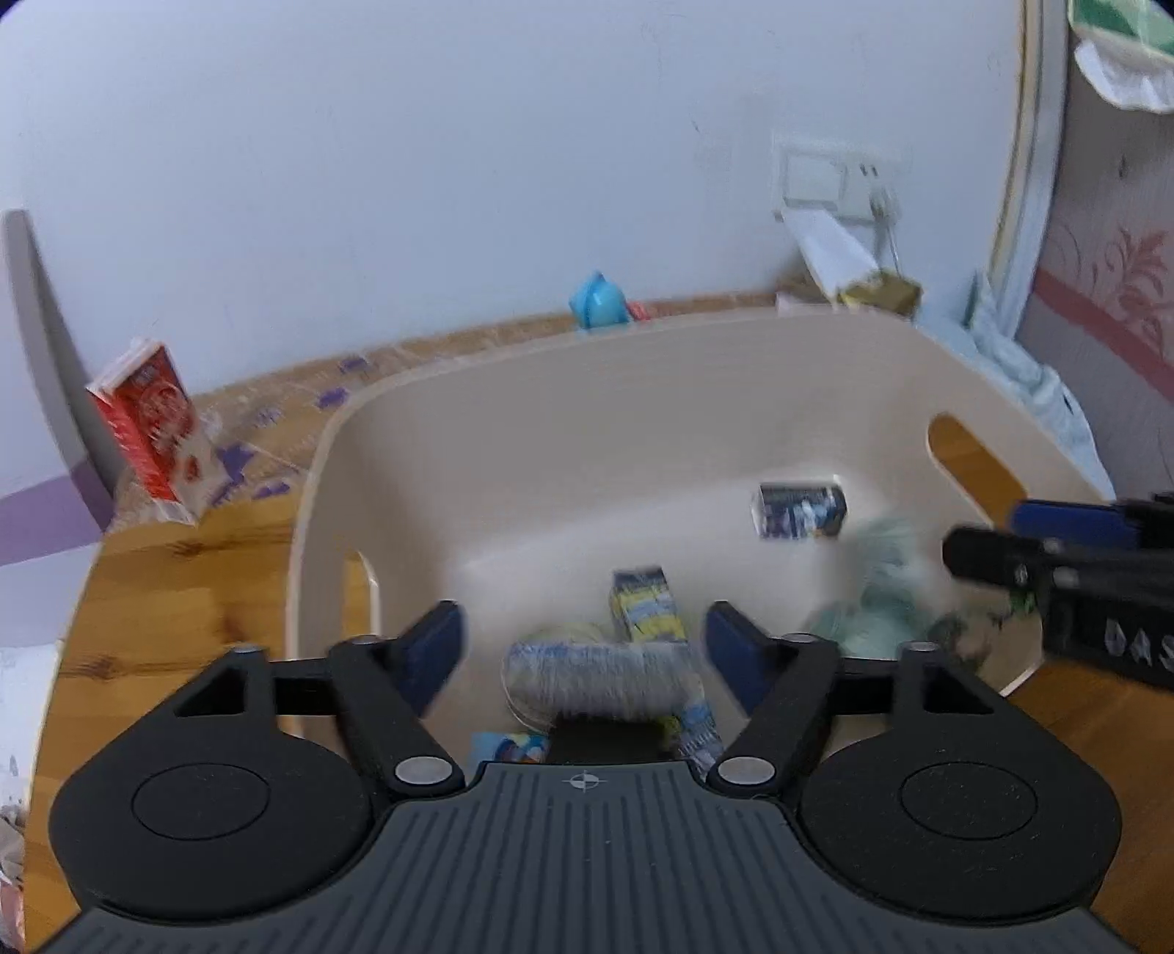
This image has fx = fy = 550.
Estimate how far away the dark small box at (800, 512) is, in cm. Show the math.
Physical size ~ 3.3 cm
Opposite edges: (800, 481), (800, 540)
Size in the image = 540 - 481 = 59 px
Distance from the camera = focal length * physical size / size in the image = 550 * 3.3 / 59 = 30.8 cm
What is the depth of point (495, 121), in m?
0.390
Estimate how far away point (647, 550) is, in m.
0.294
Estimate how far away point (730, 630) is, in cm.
12.3
